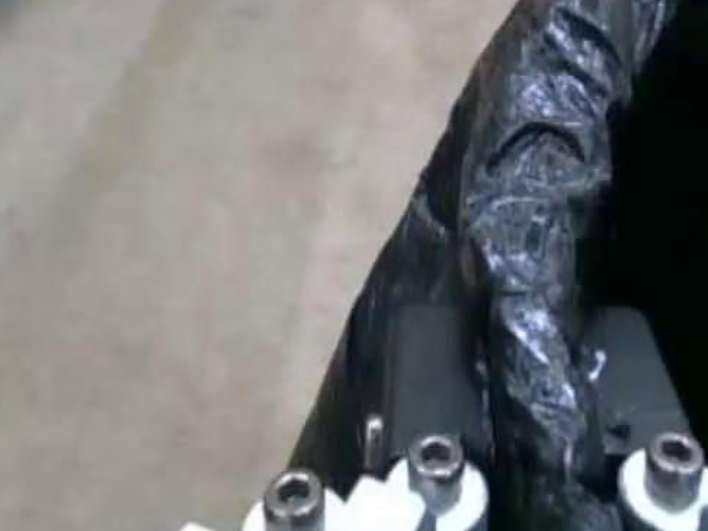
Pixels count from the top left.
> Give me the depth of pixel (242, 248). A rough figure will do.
23 inches.
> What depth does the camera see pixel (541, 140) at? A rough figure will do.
4 inches.
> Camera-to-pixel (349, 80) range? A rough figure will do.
29 inches.
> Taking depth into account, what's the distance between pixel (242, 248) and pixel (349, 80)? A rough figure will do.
9 inches.
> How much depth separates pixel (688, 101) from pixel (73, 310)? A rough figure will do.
14 inches.
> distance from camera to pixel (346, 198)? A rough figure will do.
25 inches.
